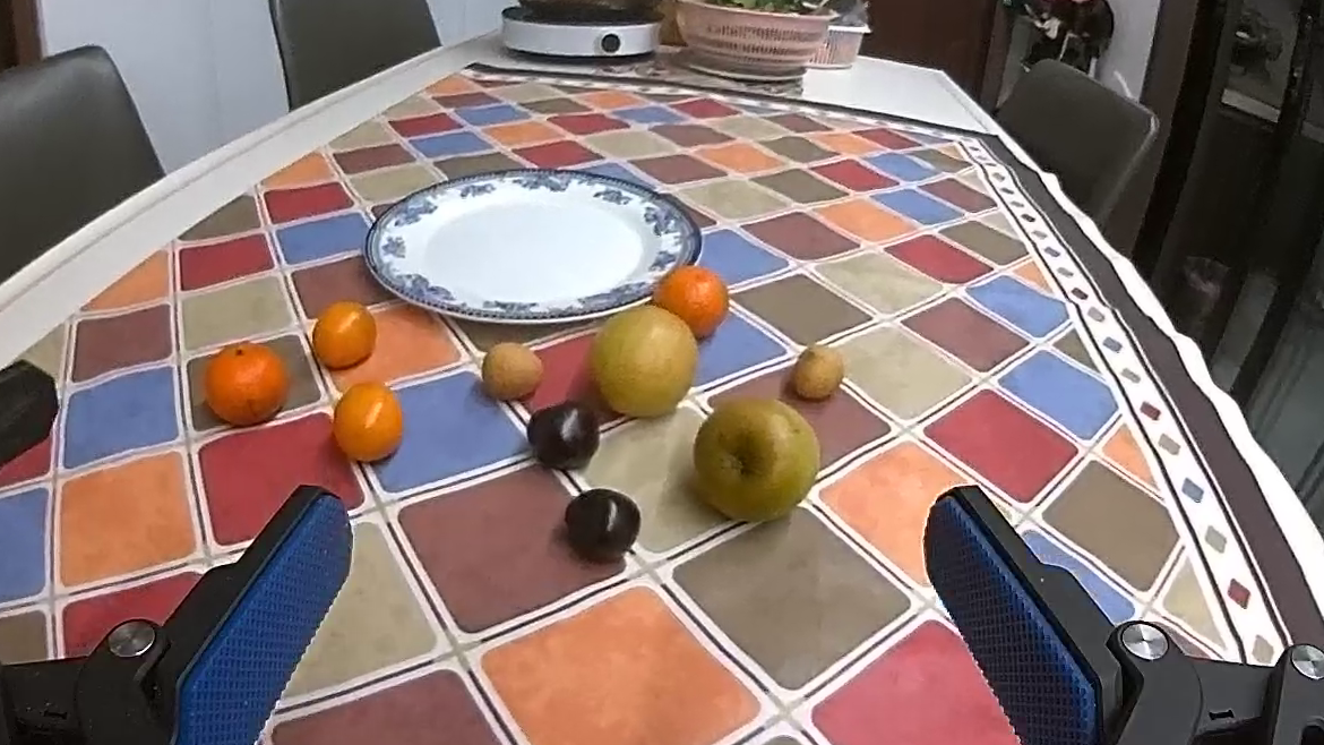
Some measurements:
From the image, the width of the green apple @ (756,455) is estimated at 4.8 cm.
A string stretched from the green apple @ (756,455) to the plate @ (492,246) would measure 26.1 cm.
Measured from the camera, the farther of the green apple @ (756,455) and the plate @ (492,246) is the plate.
